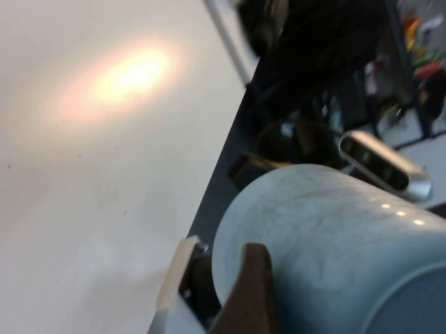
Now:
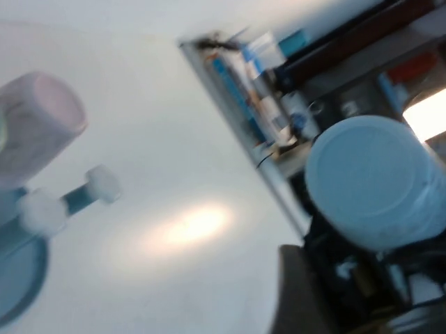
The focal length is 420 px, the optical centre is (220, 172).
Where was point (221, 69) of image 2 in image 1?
out of view
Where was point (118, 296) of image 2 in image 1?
out of view
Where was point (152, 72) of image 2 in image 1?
out of view
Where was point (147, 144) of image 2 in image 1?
out of view
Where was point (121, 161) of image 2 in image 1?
out of view
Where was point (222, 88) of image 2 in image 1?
out of view
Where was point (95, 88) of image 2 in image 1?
out of view
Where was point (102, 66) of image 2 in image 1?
out of view
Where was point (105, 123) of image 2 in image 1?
out of view
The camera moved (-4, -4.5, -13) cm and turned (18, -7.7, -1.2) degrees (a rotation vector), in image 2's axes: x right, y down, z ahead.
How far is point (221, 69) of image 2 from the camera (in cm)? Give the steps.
Match in image 1: out of view, so can't triangulate
Depth ~ 114.5 cm
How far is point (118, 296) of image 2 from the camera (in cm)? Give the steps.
Match in image 1: out of view, so can't triangulate
Depth ~ 47.7 cm
